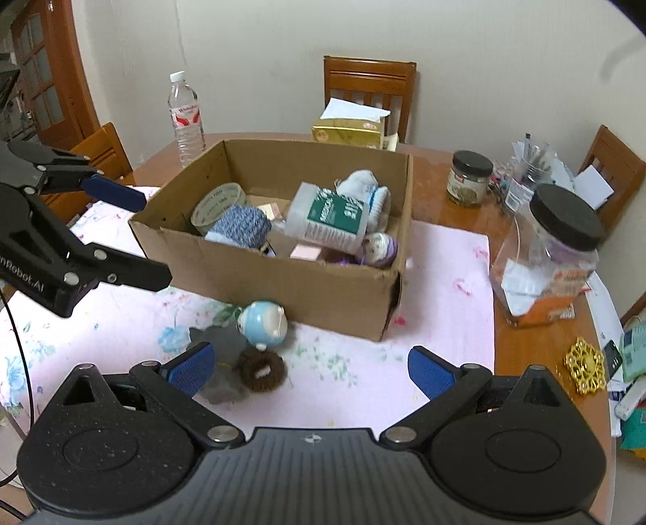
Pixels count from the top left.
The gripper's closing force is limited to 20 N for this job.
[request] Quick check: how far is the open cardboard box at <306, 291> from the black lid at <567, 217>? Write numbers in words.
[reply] Two hundred sixty millimetres.
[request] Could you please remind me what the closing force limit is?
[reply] The closing force limit is 20 N.
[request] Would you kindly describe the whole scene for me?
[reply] A wooden table partly covered by a pale floral cloth holds a cardboard box filled with small household items. Around it are a water bottle, a tissue box, jars and other small objects, with wooden chairs behind. Black robot gripper parts with blue pads are visible in the foreground and at the left.
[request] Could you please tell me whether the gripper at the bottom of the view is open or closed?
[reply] It is open.
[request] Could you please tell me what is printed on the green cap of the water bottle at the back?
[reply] The bottle's cap is white, not green.
